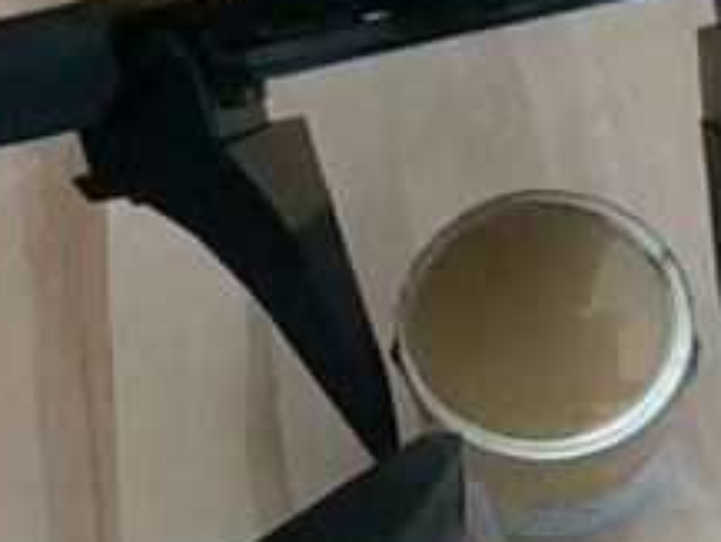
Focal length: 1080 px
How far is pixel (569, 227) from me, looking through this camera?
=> 0.218 m
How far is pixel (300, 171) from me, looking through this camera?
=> 0.225 m
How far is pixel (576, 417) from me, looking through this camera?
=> 0.199 m
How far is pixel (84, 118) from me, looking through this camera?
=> 0.193 m
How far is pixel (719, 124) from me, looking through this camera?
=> 0.200 m
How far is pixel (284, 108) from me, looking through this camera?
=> 0.380 m
